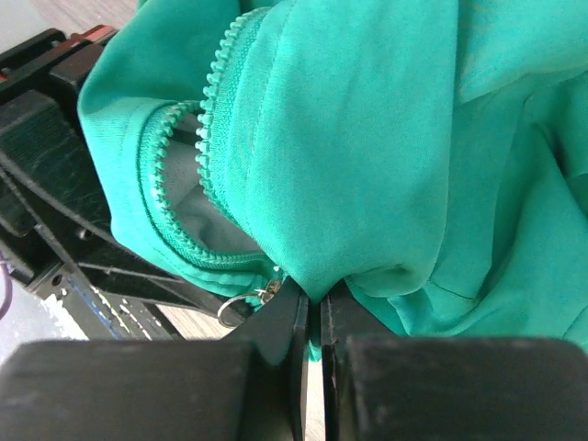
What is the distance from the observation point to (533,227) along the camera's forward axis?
16.6cm

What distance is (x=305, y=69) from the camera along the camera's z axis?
11.0 cm

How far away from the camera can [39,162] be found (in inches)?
5.07

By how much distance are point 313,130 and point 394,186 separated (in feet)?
0.088

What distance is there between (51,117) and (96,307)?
1.083 ft

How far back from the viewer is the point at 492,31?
12.0cm

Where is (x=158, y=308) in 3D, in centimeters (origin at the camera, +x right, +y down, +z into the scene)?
(-11.8, 7.7, 35.7)

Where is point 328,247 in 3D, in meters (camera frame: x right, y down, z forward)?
(0.010, 0.007, 0.108)

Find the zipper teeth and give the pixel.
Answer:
(209,110)

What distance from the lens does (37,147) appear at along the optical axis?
0.418 feet

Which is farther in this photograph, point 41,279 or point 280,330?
point 41,279

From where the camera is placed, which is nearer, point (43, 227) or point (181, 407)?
point (181, 407)

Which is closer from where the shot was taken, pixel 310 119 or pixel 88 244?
pixel 310 119

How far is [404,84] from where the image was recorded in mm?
112

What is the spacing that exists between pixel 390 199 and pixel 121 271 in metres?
0.126

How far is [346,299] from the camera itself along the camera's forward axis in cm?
10.4

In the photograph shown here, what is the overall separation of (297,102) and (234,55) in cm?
2.3

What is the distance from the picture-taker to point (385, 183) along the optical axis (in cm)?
10.8
